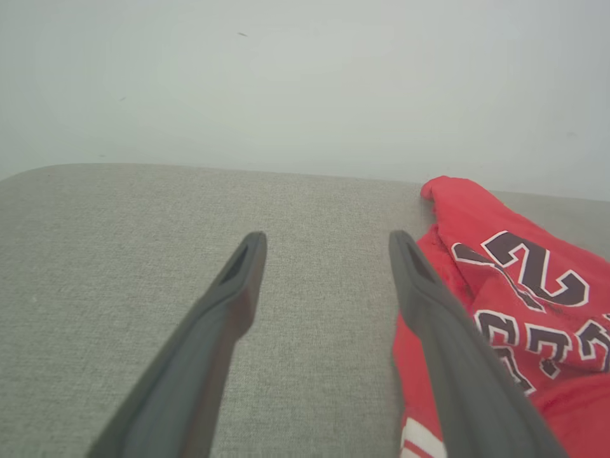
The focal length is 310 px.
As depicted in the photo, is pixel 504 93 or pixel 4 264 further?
pixel 504 93

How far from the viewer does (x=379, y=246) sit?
30.0 centimetres

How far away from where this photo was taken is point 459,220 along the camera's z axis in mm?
309

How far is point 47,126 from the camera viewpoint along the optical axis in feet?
1.947

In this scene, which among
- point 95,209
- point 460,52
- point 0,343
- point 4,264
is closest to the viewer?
point 0,343

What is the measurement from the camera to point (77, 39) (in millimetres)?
510

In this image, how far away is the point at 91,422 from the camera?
175 mm

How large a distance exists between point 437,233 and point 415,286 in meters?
0.256

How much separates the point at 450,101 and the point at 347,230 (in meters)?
0.393

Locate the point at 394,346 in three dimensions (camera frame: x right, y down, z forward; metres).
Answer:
(0.061, 0.081, 0.211)

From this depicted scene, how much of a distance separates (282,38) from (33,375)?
0.513 metres

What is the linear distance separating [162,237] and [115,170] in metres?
0.200

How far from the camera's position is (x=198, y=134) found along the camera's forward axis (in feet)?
1.942

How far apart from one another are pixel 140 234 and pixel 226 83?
0.349 metres

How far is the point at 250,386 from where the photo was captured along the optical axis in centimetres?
19.1

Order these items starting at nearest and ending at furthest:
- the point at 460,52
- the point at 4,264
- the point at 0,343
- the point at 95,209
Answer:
the point at 0,343 < the point at 4,264 < the point at 95,209 < the point at 460,52

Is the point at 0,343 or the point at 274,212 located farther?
the point at 274,212

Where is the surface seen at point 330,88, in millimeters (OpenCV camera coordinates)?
(44, -248, 536)

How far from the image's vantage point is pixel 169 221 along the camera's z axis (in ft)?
1.055

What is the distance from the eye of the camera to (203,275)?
0.260m

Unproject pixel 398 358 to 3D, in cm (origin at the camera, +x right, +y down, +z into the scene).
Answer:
(6.1, 8.5, 20.1)

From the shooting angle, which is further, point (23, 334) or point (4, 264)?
point (4, 264)
